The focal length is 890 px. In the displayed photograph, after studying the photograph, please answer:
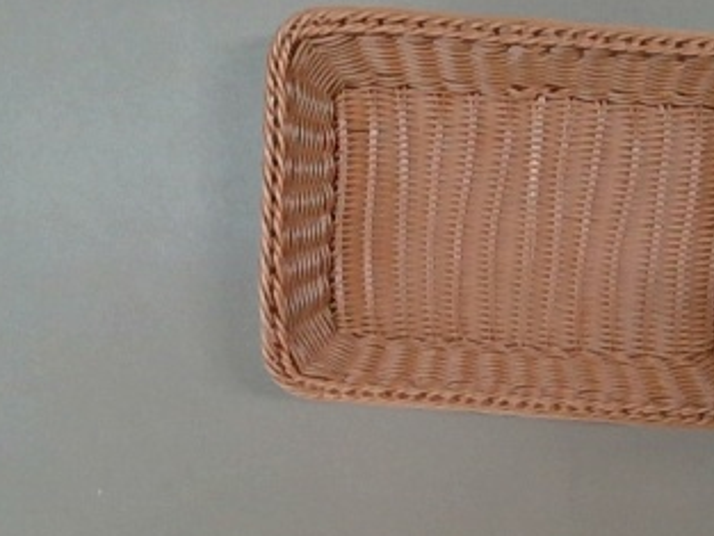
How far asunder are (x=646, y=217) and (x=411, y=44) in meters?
0.196

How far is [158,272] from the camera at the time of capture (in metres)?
0.645

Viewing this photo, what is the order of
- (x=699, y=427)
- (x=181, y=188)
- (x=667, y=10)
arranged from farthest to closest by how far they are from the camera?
(x=181, y=188) → (x=667, y=10) → (x=699, y=427)

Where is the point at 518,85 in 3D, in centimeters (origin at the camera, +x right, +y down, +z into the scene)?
(10.9, -12.1, 59.6)

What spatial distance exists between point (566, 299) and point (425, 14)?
0.691ft

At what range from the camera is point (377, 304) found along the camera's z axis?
2.057 feet

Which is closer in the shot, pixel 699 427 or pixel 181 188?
pixel 699 427

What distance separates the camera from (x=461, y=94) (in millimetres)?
609

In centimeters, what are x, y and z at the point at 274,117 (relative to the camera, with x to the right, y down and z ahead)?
(-4.9, -9.2, 57.0)

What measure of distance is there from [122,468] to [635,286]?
1.285 feet

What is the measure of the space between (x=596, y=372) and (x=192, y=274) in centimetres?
29.0

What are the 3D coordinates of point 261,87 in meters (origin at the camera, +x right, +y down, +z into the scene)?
(-0.063, -0.121, 0.628)

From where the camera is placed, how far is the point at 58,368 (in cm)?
65.9

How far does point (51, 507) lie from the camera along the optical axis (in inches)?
26.22

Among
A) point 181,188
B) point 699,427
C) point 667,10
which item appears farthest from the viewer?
point 181,188

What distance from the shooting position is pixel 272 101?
0.569 m

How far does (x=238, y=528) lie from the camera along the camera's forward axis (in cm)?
64.8

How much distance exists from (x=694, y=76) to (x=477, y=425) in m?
0.277

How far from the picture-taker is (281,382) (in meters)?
0.579

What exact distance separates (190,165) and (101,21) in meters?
0.111

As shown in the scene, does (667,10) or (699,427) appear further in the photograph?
(667,10)

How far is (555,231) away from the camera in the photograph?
0.606m

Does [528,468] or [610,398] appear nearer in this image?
[610,398]
